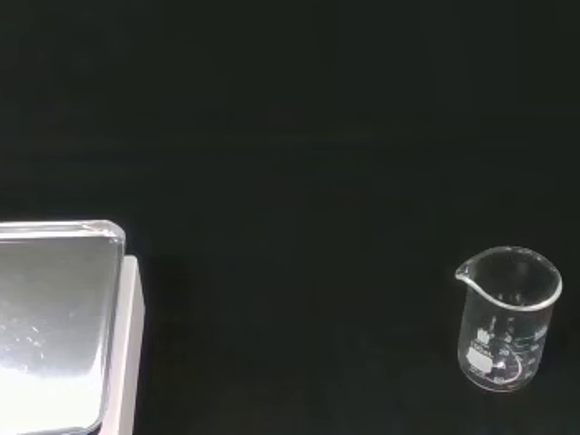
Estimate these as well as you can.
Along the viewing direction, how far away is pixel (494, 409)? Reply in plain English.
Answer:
It's roughly 62.5 centimeters from the lens.
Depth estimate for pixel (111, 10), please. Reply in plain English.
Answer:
It's 97.4 centimeters away.
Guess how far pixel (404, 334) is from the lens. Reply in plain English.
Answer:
That's 66.9 centimeters.
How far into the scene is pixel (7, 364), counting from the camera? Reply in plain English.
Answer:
54.6 centimeters or so.
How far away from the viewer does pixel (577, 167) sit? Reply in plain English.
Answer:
80.1 centimeters or so.
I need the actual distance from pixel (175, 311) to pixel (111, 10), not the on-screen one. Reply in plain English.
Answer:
Around 40.6 centimeters, point to point.
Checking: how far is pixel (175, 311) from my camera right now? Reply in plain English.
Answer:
Roughly 68.2 centimeters from the viewpoint.
